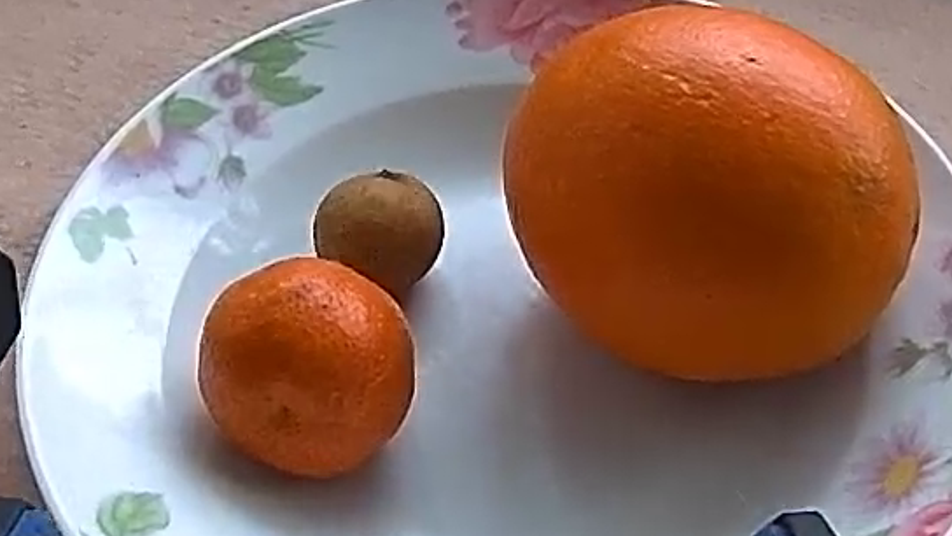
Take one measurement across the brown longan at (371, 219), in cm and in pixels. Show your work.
Real span ≈ 2.6 cm
Opposite edges: (326, 193), (439, 258)
Span in pixels = √((439 − 326)² + (258 − 193)²) = 130 px
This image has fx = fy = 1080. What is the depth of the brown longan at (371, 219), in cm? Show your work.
Distance = focal length × real span / span in pixels = 1080 × 2.6 / 130 = 21.6 cm
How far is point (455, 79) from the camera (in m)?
0.24
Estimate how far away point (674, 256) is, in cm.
16.5
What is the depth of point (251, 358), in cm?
17.5
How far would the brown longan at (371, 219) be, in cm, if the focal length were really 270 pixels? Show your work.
Distance = focal length × real span / span in pixels = 270 × 2.6 / 130 = 5.4 cm
